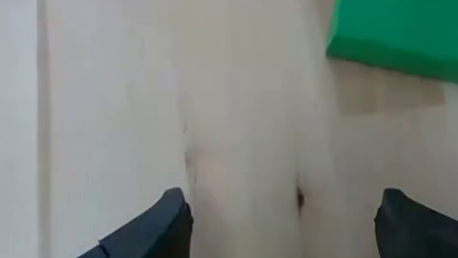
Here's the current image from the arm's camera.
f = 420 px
Turning the photo 90 degrees so its right edge becomes the bottom, would the green block located at (417, 26) be below or above the gripper?
A: above
B: below
Answer: B
The green block located at (417, 26) never gets reached by a sideways scan starting at the image centre if the scan goes which way, left or right?
A: right
B: left
Answer: B
